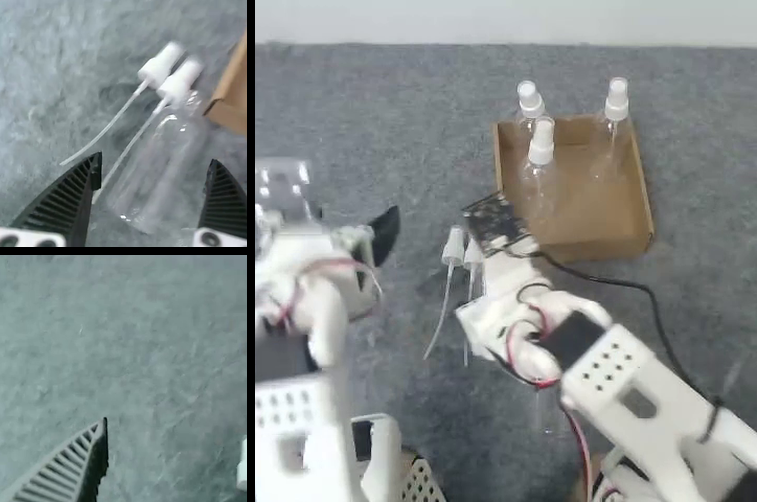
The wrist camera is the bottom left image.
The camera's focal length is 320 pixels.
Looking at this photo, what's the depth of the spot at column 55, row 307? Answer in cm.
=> Roughly 32.7 cm.
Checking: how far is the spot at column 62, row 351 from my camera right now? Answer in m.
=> 0.300 m from the camera.
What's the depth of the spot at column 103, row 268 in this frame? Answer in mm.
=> Estimated at 348 mm.
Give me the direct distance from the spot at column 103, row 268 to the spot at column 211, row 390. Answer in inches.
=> Just about 7.1 in.
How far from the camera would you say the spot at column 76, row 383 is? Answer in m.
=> That's 0.282 m.
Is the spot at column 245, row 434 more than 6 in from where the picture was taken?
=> Yes.
